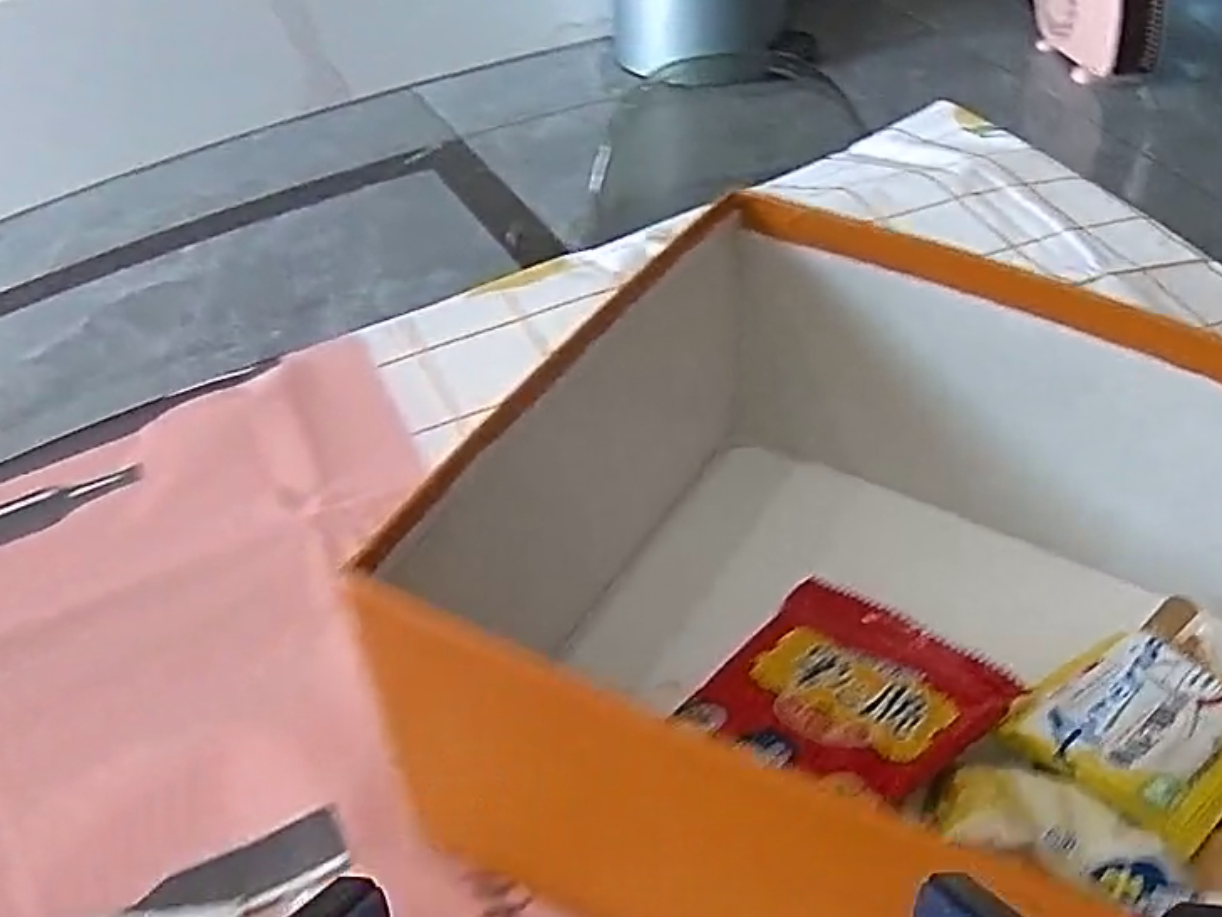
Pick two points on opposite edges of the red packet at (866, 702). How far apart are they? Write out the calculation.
Actual span ≈ 7.8 cm
Edges: (742, 645), (969, 750)
Span in the image = √((969 − 742)² + (750 − 645)²) = 250 px
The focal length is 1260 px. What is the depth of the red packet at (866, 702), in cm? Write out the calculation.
Distance from the camera = focal length × actual span ÷ span in the image = 1260 × 7.8 ÷ 250 = 39.3 cm
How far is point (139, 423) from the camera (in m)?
0.51
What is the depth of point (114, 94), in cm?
143.2
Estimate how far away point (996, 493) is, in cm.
44.7
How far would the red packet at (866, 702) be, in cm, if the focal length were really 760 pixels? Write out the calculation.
Distance from the camera = focal length × actual span ÷ span in the image = 760 × 7.8 ÷ 250 = 23.7 cm
